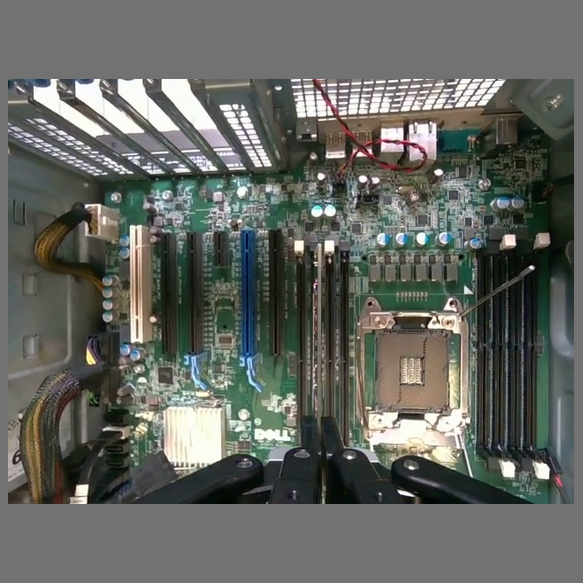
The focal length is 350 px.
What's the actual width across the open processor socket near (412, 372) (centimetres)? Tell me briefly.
Around 7.7 centimeters across.
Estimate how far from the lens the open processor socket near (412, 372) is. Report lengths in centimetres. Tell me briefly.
24.5 centimeters, roughly.
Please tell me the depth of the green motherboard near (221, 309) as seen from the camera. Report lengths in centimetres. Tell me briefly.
Around 26.2 centimeters.
